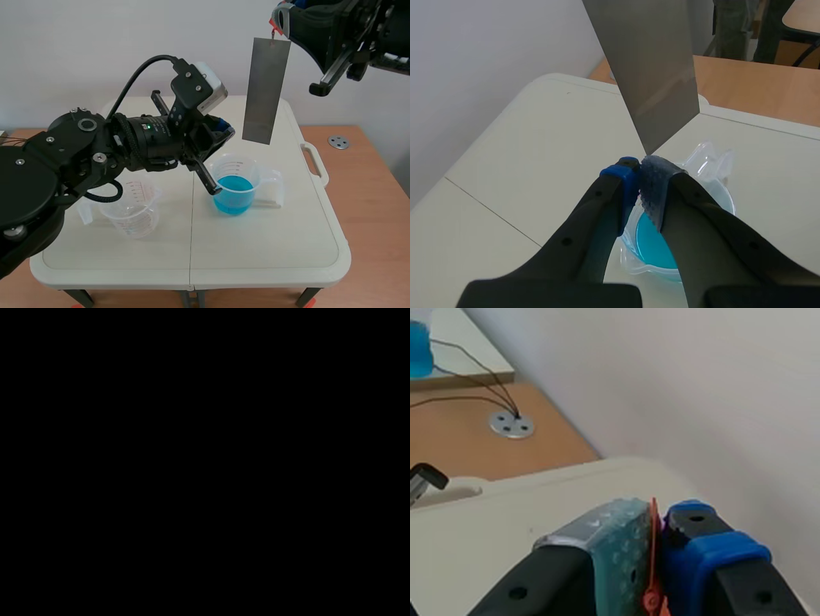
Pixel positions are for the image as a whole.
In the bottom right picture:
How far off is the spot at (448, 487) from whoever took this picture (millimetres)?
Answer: 617 millimetres
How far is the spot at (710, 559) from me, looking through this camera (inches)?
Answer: 3.9 inches
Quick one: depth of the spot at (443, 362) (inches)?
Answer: 45.8 inches
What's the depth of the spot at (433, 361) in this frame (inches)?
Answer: 44.3 inches
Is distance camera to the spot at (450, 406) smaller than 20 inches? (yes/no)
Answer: No
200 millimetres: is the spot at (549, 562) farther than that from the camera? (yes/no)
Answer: No
